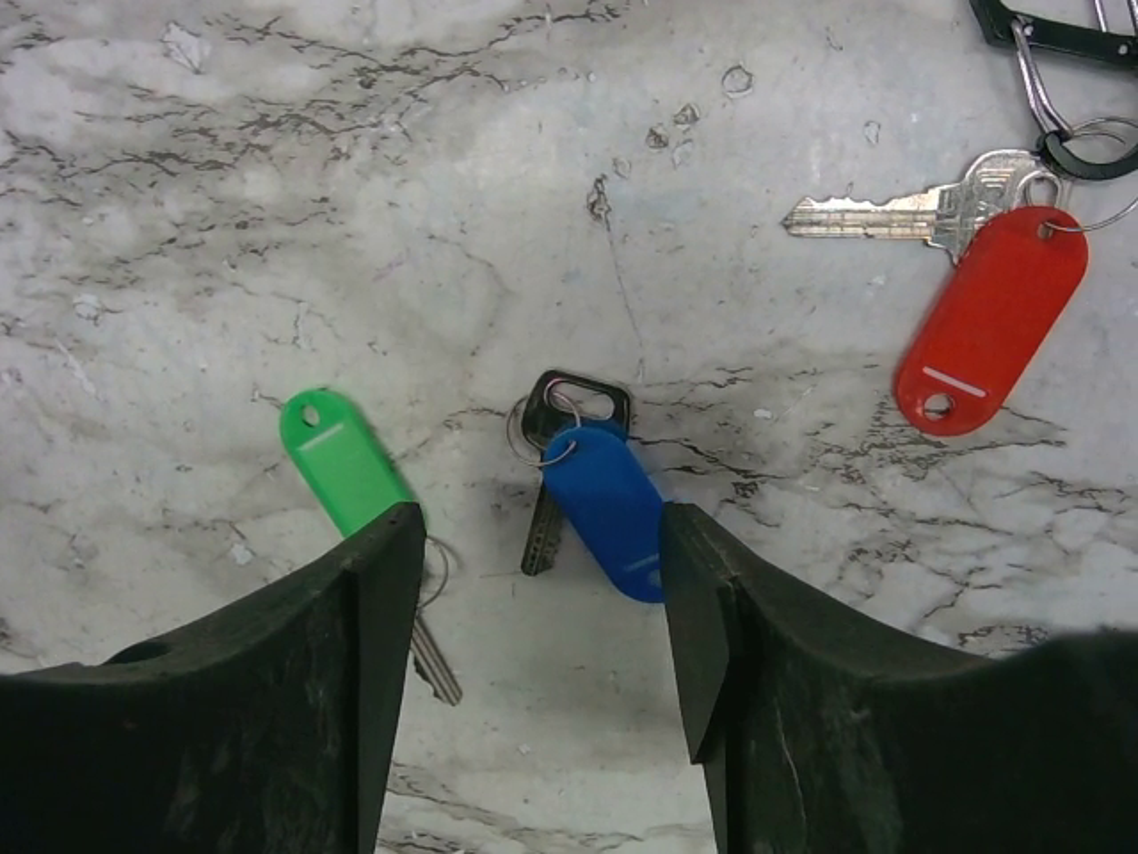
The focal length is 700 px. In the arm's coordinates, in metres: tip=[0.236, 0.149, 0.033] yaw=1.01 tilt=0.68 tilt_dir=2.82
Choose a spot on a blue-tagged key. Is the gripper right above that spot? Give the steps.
Blue-tagged key: at (601, 490)
Spot straight below the gripper: (554, 494)
Error right in the picture ≈ 0.012 m
Error up in the picture ≈ 0.002 m
Picture right, in the arm's axes = (cos(yaw), sin(yaw)) = (cos(1.01), sin(1.01)) = (0.532, 0.847)
Picture up, in the arm's axes = (-sin(yaw), cos(yaw)) = (-0.847, 0.532)
Move = error right * picture right + error up * picture up = 0.012 * (0.532, 0.847) + 0.002 * (-0.847, 0.532) = (0.005, 0.011) m
Target = tip + move = (0.236, 0.149) + (0.005, 0.011) = (0.241, 0.160) m
Length of the move = sqrt(0.005^2 + 0.011^2) = 0.012 m
Lined up (within 0.02 m)? 0.012 < 0.02, so yes
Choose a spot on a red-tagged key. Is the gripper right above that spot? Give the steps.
Red-tagged key: at (1017, 276)
Spot straight below the gripper: (554, 494)
Error right in the picture ≈ 0.095 m
Error up in the picture ≈ 0.049 m
Picture right, in the arm's axes = (cos(yaw), sin(yaw)) = (cos(1.01), sin(1.01)) = (0.532, 0.847)
Picture up, in the arm's axes = (-sin(yaw), cos(yaw)) = (-0.847, 0.532)
Move = error right * picture right + error up * picture up = 0.095 * (0.532, 0.847) + 0.049 * (-0.847, 0.532) = (0.009, 0.107) m
Target = tip + move = (0.236, 0.149) + (0.009, 0.107) = (0.245, 0.256) m
Length of the move = sqrt(0.009^2 + 0.107^2) = 0.107 m
Lined up (within 0.02 m)? 0.107 >= 0.02, so no
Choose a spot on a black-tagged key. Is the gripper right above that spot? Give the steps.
Black-tagged key: at (546, 417)
Spot straight below the gripper: (554, 494)
Error right in the picture ≈ -0.002 m
Error up in the picture ≈ 0.018 m
Picture right, in the arm's axes = (cos(yaw), sin(yaw)) = (cos(1.01), sin(1.01)) = (0.532, 0.847)
Picture up, in the arm's axes = (-sin(yaw), cos(yaw)) = (-0.847, 0.532)
Move = error right * picture right + error up * picture up = -0.002 * (0.532, 0.847) + 0.018 * (-0.847, 0.532) = (-0.016, 0.008) m
Target = tip + move = (0.236, 0.149) + (-0.016, 0.008) = (0.220, 0.157) m
Length of the move = sqrt((-0.016)^2 + 0.008^2) = 0.018 m
Lined up (within 0.02 m)? 0.018 < 0.02, so yes
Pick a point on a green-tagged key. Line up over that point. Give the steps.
Green-tagged key: at (338, 454)
Spot straight below the gripper: (554, 494)
Error right in the picture ≈ -0.054 m
Error up in the picture ≈ 0.006 m
Picture right, in the arm's axes = (cos(yaw), sin(yaw)) = (cos(1.01), sin(1.01)) = (0.532, 0.847)
Picture up, in the arm's axes = (-sin(yaw), cos(yaw)) = (-0.847, 0.532)
Move = error right * picture right + error up * picture up = -0.054 * (0.532, 0.847) + 0.006 * (-0.847, 0.532) = (-0.034, -0.043) m
Target = tip + move = (0.236, 0.149) + (-0.034, -0.043) = (0.202, 0.106) m
Length of the move = sqrt((-0.034)^2 + (-0.043)^2) = 0.055 m
Lined up before the move (within 0.02 m)? 0.055 >= 0.02, so no
